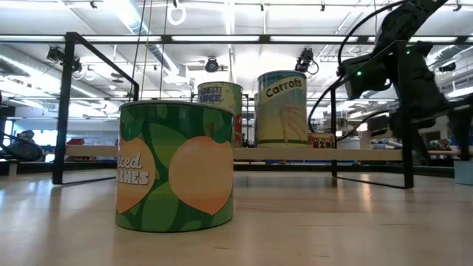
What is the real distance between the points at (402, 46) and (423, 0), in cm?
8.0
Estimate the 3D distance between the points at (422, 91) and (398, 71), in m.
0.06
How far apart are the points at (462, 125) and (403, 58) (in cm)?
14.0
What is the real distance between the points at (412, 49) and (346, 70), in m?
0.11
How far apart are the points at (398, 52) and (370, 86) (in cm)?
7.1
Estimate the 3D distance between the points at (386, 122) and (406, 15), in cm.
18.9
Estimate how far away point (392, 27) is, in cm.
41.1
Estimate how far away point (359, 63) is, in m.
0.44
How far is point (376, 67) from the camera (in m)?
0.43
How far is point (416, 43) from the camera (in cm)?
43.2
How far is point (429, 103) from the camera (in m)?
0.38
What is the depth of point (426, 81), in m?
0.39
